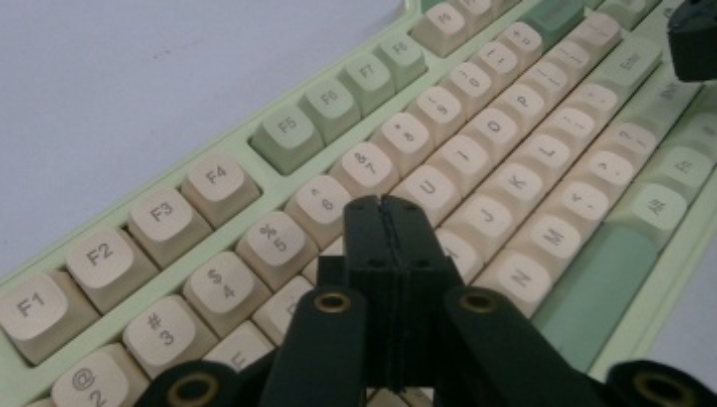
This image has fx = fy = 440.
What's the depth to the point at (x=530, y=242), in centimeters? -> 13.5 cm
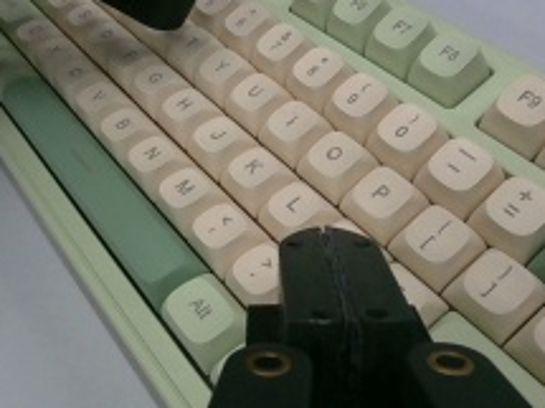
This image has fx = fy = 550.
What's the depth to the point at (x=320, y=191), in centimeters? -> 15.7 cm
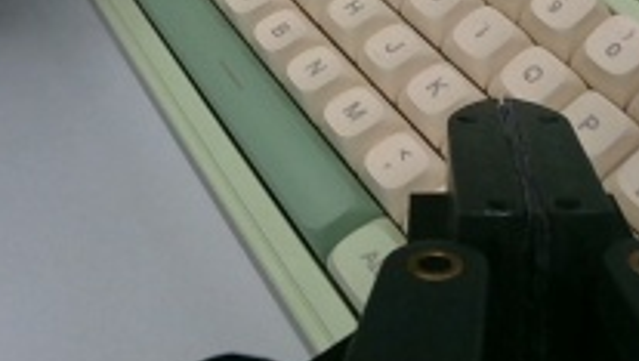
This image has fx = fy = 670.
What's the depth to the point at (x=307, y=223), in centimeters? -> 15.7 cm
